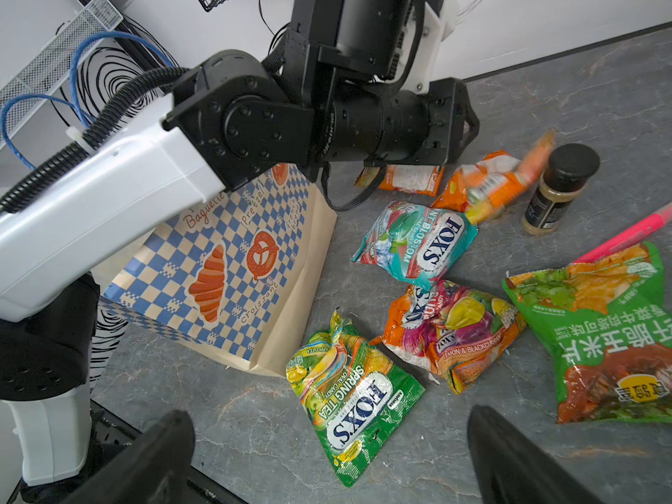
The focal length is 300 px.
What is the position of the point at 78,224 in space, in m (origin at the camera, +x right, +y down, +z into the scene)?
(-0.155, -0.016, 0.174)

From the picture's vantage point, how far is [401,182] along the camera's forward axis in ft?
1.592

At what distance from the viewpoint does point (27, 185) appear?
0.166m

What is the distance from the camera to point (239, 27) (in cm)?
66.5

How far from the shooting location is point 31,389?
0.233m

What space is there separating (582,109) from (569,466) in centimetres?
42.9

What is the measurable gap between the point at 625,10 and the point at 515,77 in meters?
0.157

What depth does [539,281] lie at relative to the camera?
305 millimetres

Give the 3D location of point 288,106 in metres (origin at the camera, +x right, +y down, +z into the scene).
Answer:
(-0.029, -0.083, 0.178)

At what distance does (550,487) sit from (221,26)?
2.853 feet

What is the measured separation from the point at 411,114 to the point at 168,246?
9.03 inches

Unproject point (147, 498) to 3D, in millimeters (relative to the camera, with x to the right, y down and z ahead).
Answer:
(-47, 58, 72)

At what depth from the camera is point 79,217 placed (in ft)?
0.565

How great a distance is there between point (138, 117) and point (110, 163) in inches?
1.36

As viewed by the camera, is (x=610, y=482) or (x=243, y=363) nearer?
(x=610, y=482)

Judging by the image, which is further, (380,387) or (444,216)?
(444,216)

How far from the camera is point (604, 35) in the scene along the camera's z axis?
1.609ft

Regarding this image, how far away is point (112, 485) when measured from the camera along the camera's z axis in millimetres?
62

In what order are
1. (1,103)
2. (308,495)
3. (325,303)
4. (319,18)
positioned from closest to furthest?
(319,18)
(308,495)
(325,303)
(1,103)

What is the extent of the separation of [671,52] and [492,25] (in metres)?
0.245

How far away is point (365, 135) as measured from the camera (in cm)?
22.5

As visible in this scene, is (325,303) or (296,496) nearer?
(296,496)

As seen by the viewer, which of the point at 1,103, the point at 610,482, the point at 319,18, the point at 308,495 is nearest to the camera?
the point at 319,18
